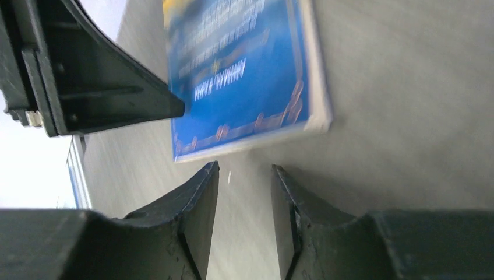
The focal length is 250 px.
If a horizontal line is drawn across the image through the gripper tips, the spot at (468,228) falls below it.
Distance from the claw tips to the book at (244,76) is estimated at 6 cm.
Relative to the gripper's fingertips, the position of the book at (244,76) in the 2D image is higher.
